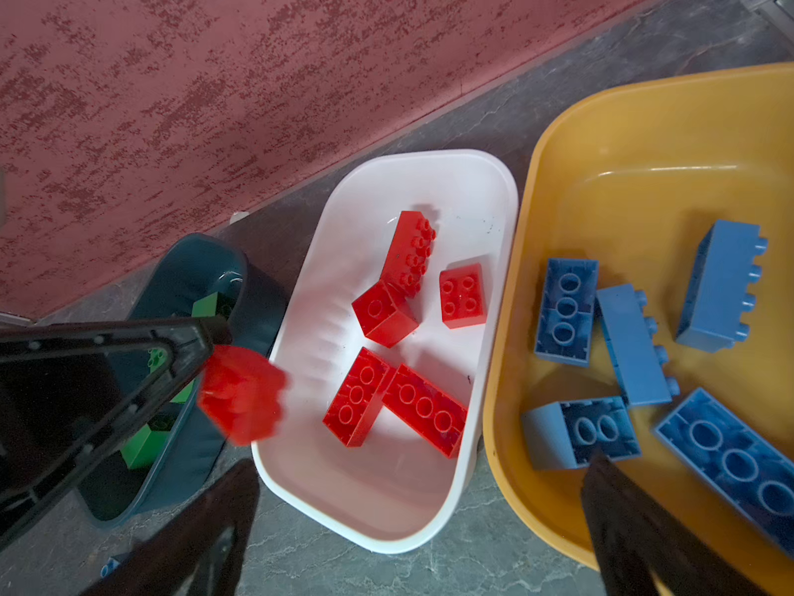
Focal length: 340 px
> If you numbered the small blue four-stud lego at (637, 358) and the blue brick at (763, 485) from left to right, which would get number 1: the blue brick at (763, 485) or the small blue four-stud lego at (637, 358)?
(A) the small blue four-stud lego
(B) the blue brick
(A)
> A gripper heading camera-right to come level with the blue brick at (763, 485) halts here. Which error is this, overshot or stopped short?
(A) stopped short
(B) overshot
(A)
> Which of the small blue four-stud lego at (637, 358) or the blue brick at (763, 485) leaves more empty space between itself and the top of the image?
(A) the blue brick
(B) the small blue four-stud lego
(A)
